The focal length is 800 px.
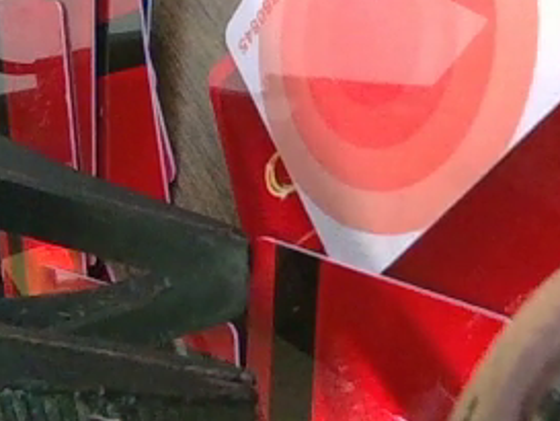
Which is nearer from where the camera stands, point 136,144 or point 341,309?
point 341,309

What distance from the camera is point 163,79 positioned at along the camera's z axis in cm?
16.3

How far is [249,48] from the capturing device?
13.5 cm

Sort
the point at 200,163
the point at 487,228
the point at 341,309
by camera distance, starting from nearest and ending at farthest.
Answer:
the point at 487,228, the point at 341,309, the point at 200,163

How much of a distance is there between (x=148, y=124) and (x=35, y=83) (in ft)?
0.159

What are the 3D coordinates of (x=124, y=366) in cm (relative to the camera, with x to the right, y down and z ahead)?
(-1.9, 1.9, 10.1)

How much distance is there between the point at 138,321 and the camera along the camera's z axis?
0.140 meters

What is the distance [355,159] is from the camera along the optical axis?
0.379 ft

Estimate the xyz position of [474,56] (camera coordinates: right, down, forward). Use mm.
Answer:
(24, -19, 97)

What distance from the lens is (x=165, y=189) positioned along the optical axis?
6.34 inches

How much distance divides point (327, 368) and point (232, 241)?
26 mm

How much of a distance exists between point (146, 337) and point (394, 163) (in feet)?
0.191

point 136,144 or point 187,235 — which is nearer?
point 187,235

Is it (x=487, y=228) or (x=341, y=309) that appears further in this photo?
(x=341, y=309)

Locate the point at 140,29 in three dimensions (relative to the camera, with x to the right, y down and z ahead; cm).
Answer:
(-2.8, -3.6, 15.9)

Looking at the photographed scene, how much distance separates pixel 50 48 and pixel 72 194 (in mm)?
71

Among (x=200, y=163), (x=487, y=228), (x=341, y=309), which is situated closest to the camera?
(x=487, y=228)

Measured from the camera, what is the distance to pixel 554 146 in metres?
0.090

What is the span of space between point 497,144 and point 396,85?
0.018 meters

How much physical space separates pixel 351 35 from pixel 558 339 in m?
0.071

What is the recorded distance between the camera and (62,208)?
4.98 inches

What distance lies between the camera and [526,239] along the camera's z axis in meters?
0.094

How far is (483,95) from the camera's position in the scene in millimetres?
97
